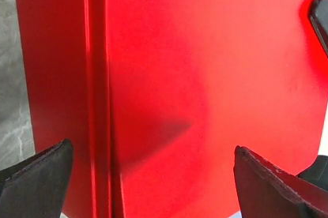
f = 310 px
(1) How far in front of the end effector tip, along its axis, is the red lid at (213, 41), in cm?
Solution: around 4.5 centimetres
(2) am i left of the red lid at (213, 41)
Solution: yes
